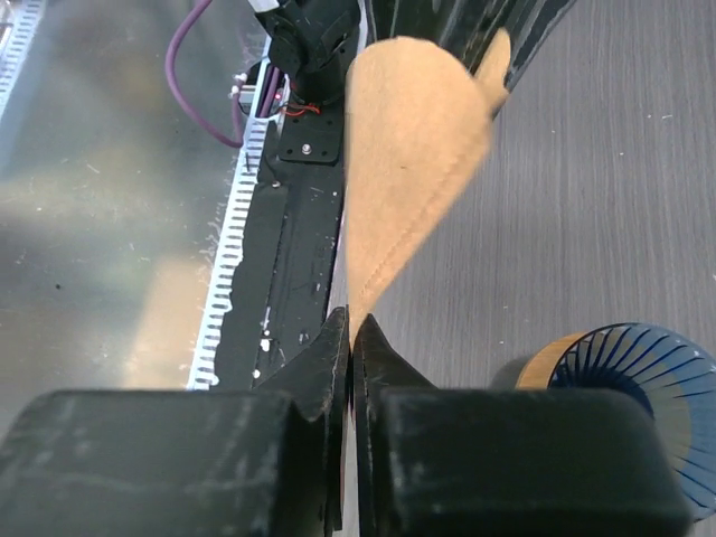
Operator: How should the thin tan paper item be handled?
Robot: Grip it gently by its edge so that it doesn't tear or crumple.
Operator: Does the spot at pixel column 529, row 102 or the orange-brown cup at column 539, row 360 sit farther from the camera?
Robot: the spot at pixel column 529, row 102
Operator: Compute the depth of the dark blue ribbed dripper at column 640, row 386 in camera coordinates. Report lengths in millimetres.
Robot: Maybe 257 mm.
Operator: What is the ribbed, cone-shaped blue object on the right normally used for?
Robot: It is normally used to hold a filter while coffee is brewed by pouring water through it.
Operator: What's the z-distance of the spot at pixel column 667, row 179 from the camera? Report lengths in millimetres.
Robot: About 443 mm.
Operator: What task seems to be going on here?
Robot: The gripper seems to be moving a paper coffee filter, probably to put it in the dripper.
